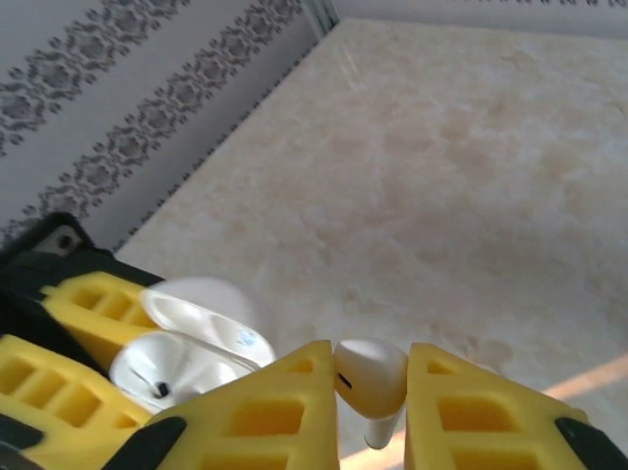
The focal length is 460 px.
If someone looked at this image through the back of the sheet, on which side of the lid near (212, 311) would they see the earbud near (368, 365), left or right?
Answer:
left
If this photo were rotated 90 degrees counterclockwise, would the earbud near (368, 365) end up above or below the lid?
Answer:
above
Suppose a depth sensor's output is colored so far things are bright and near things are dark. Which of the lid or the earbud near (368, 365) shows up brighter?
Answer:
the lid
